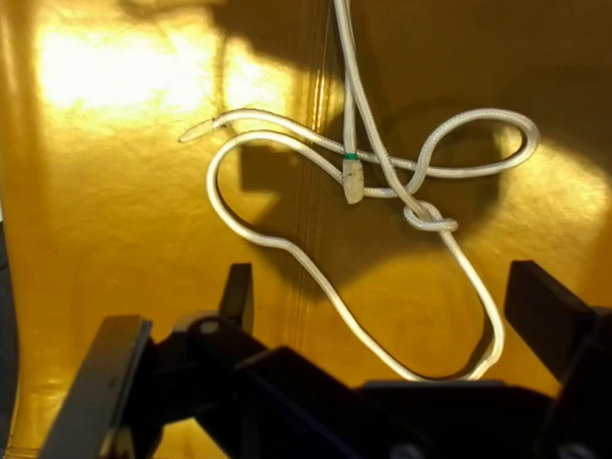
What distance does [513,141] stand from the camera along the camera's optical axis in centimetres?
28.4

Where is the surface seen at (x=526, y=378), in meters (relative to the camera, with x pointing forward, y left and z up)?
(0.326, -0.152, -0.103)

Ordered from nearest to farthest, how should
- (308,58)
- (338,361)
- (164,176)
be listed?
1. (308,58)
2. (164,176)
3. (338,361)

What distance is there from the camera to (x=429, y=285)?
317mm

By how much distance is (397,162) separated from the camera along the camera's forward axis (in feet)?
0.952

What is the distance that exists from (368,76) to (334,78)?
0.82 inches

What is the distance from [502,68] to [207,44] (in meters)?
0.176

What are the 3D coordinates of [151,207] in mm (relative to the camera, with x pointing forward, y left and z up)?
(317, 105, 15)

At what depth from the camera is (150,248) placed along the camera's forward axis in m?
0.325

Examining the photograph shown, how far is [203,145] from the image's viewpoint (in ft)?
0.993

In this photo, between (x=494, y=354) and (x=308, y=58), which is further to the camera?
(x=494, y=354)

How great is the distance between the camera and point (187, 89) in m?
0.294

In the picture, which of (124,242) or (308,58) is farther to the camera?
(124,242)

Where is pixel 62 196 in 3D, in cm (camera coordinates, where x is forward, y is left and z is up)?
(31.8, 16.7, 2.3)

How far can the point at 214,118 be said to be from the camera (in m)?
0.297

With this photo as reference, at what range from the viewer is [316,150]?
297 millimetres

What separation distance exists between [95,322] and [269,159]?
0.179 metres

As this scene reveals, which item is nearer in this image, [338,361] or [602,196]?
[602,196]

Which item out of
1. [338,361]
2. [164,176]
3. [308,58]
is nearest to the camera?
[308,58]

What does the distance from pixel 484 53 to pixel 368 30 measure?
0.224ft

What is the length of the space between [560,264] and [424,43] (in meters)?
0.164

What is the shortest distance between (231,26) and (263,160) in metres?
0.083

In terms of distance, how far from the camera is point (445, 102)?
28.3 cm
